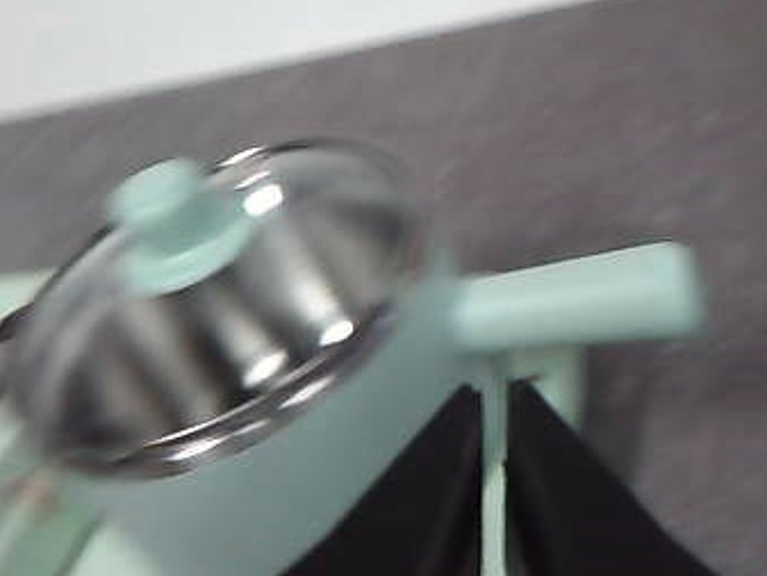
Is the mint-green knob at [185, 231] left or right of the robot hand?
A: right
B: left
B
Quick check: fingertips to the lid, along the approach axis, how far?
A: 0.20 m
B: 0.04 m
C: 0.12 m
D: 0.07 m
A
How far does the hand have to reach forward to get level with the mint-green knob at [185, 231]?
A: 0.20 m
B: 0.05 m
C: 0.10 m
A
Is the lid right of the gripper or left of it?
A: right
B: left
B
